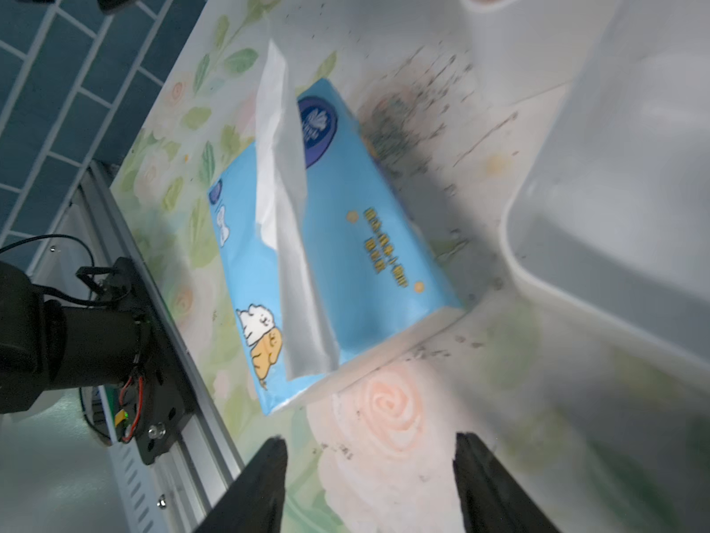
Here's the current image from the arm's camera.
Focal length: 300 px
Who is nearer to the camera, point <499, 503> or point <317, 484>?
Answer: Point <499, 503>
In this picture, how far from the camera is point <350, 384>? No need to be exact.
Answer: About 0.18 m
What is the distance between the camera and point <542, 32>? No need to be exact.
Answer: About 0.13 m
